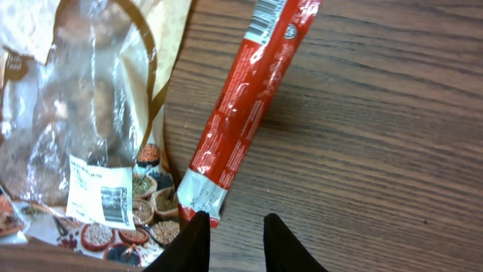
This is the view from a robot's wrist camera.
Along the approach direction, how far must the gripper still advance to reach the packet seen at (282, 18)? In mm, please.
Estimated 78 mm.
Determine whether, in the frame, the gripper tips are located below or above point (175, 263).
In the frame, the gripper tips are above point (175, 263).
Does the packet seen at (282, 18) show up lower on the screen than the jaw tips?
No.
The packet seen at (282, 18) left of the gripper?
No.
